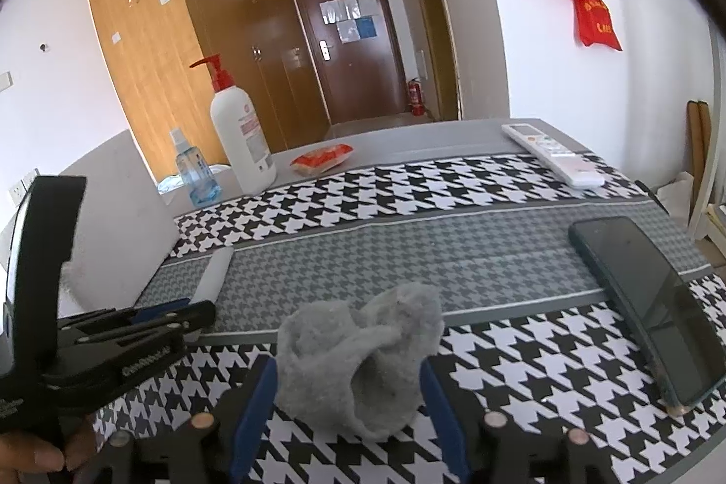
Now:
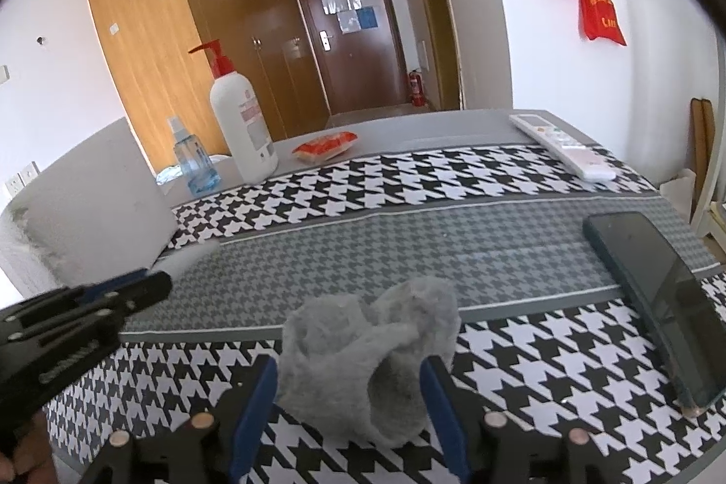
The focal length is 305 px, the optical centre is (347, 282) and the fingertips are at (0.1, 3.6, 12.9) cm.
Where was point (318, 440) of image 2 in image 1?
[309, 435]
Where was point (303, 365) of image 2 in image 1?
[295, 365]
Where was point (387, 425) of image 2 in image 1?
[374, 421]
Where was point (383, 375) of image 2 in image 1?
[370, 374]
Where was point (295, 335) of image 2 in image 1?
[289, 338]
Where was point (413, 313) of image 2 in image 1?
[398, 316]
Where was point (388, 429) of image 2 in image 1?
[373, 424]
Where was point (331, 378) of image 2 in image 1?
[321, 376]
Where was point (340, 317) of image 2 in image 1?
[330, 321]
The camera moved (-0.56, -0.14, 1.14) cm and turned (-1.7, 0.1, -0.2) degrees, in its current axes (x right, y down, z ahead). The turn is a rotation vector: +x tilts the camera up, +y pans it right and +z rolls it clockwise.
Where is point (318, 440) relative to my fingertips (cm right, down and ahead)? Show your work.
Same point in image 1: (309, 435)
Lens distortion: significant, but it mostly cancels in the depth
With the camera's turn undone = (309, 435) rotated by (1.7, -0.1, 0.2) degrees = (308, 424)
Shift in y = 424 - 440 = -16 px
Pixels from centre = 424 - 282 = 142 px
Depth = (focal length * move down - pixels from centre * move ahead) / shift = (305 * (-0.14) - 142 * 1.14) / (-16) = (-42.7 - 161.88) / (-16) = -204.58 / (-16) = 12.8 cm
Right of the camera: about -1.4 cm
Down from the camera: about 7.4 cm
Offset = (right, down, depth) - fingertips = (-1.4, 7.4, 12.8) - (0.1, 3.6, 12.9) = (-1.5, 3.8, -0.1) cm
Is that point where the fingertips would close? no
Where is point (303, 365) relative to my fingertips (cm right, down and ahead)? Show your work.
Same point in image 1: (295, 365)
Lens distortion: small
With the camera's turn undone = (295, 365) rotated by (1.7, -0.1, 0.2) degrees = (295, 355)
Shift in y = 355 - 365 = -10 px
Pixels from centre = 355 - 282 = 73 px
Depth = (focal length * move down - pixels from centre * move ahead) / shift = (305 * (-0.14) - 73 * 1.14) / (-10) = (-42.7 - 83.22) / (-10) = -125.92 / (-10) = 12.6 cm
Right of the camera: about -1.9 cm
Down from the camera: about 3.6 cm
Offset = (right, down, depth) - fingertips = (-1.9, 3.6, 12.6) - (0.1, 3.6, 12.9) = (-2.0, 0.0, -0.3) cm
Is that point where the fingertips would close? maybe
